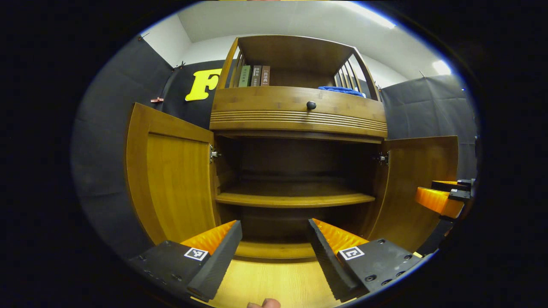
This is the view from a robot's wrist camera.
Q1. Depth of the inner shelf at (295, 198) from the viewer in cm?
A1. 42.7

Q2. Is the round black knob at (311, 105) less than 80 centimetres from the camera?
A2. Yes.

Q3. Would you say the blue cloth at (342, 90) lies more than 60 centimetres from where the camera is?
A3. No.

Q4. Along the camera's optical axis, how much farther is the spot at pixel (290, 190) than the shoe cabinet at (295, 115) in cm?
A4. 16.1

